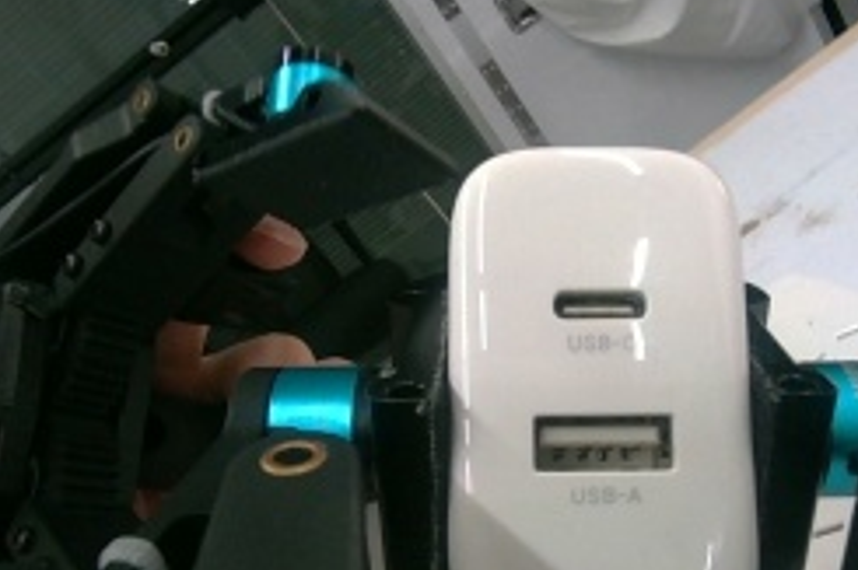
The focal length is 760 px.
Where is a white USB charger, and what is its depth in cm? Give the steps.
Location: (604, 431)
Edges: (453, 403), (747, 403)
Apparent size = 747 - 453 = 294 px
Physical size ~ 3.4 cm
Distance from the camera = focal length * physical size / apparent size = 760 * 3.4 / 294 = 8.8 cm
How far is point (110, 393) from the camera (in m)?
0.153
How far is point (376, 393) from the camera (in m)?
0.086
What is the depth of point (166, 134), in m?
0.143
